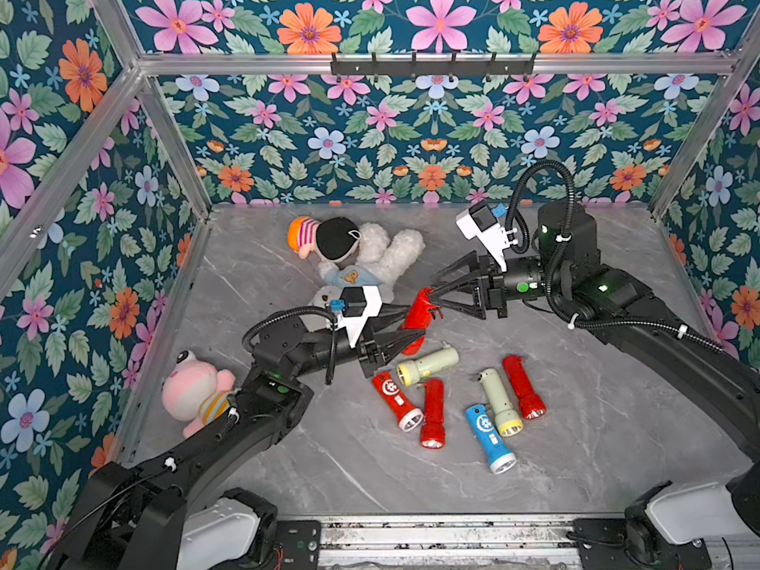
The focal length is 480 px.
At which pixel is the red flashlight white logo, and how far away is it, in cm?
(409, 418), 84.4 cm
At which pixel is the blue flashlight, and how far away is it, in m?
(502, 461), 0.795 m
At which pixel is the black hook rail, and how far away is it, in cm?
(372, 68), 93.5 cm
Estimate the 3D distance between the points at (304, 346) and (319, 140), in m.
0.642
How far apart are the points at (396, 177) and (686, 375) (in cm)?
83.7
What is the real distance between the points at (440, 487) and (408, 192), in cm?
69.6
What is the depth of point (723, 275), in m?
1.030
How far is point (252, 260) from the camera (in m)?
1.123
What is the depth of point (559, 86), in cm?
100.7
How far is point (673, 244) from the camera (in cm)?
121.0
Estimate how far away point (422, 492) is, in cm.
81.0
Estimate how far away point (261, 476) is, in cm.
82.4
